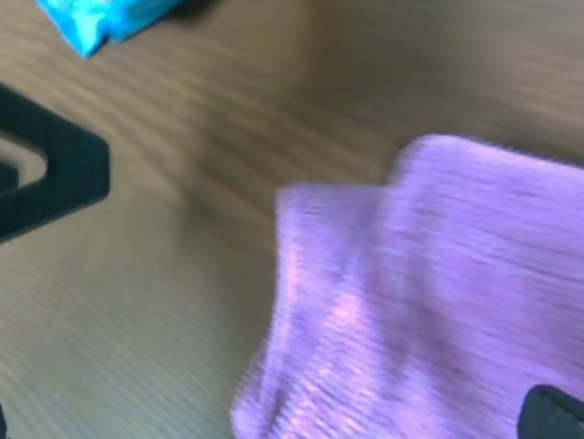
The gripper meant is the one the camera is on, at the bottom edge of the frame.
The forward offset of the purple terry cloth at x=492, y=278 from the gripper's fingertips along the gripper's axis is 7.2 cm.
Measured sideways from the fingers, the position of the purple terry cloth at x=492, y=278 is 7.3 cm to the right.
